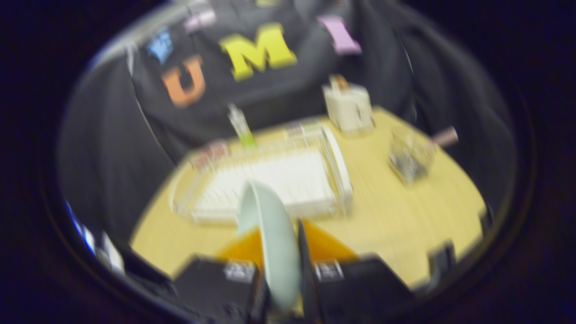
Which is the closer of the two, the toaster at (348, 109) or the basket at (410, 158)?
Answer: The basket is closer to the camera.
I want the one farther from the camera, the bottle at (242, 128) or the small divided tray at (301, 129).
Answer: That would be the small divided tray.
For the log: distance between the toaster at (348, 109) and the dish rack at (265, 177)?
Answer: 14.3in
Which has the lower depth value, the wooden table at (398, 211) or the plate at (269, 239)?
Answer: The plate is closer.
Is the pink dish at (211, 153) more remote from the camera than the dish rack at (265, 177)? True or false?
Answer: True.
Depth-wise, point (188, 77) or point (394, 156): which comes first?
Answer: Closer: point (394, 156)
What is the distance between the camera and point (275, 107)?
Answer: Its depth is about 28.9in.
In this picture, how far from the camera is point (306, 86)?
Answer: Point (306, 86) sits about 26.4in away.
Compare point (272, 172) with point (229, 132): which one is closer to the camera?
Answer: Point (272, 172) is nearer.
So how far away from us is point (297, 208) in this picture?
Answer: That's 9.6in.
